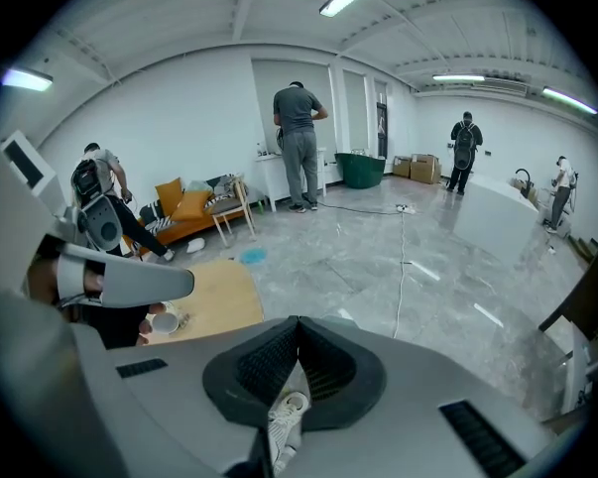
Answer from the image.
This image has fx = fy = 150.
How far from the camera would you say the table at (217, 292) is in feet? Reply in plain English.
Looking through the camera, the table at (217, 292) is about 1.4 ft away.

How far from the camera would you say pixel (233, 195) is in feet? Reply in plain English.
Looking through the camera, pixel (233, 195) is about 6.0 ft away.

How far from the camera would you say pixel (201, 182) is in feet? Reply in plain English.
Looking through the camera, pixel (201, 182) is about 6.1 ft away.

How far from the camera would you say pixel (255, 197) is in feet? Reply in plain English.
Looking through the camera, pixel (255, 197) is about 7.9 ft away.

How far from the camera would you say pixel (188, 149) is in feet? Reply in plain English.
Looking through the camera, pixel (188, 149) is about 5.5 ft away.

How far from the camera would you say pixel (204, 251) is in feet? Reply in plain English.
Looking through the camera, pixel (204, 251) is about 5.0 ft away.

quick check: pixel (375, 114) or pixel (396, 216) closer to cam? Reply in plain English.
Weighing pixel (375, 114) against pixel (396, 216) for camera distance, the nearer is pixel (396, 216).

